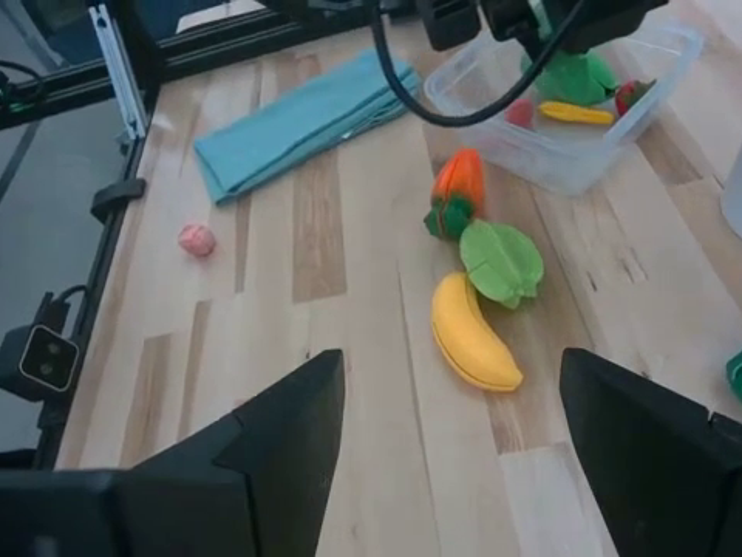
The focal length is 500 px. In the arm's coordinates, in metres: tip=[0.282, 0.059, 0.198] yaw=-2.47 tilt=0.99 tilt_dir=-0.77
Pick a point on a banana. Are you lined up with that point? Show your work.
Banana: pixel (475, 350)
Going straight down, the gripper lands at: (500, 534)
Gap right in the image ≈ -0.005 m
Gap up in the image ≈ 0.102 m
Image right, in the arm's axes = (cos(yaw), sin(yaw)) = (cos(-2.47), sin(-2.47)) = (-0.783, -0.622)
Image up, in the arm's axes = (-sin(yaw), cos(yaw)) = (0.622, -0.783)
Move = gap right × image right + gap up × image up = -0.005 × (-0.783, -0.622) + 0.102 × (0.622, -0.783) = (0.067, -0.077) m
Target = tip + move = (0.282, 0.059) + (0.067, -0.077) = (0.349, -0.018) m
Distance to move = √(0.067² + (-0.077)²) = 0.102 m
Lined up (within 0.02 m)? 0.102 ≥ 0.02, so no
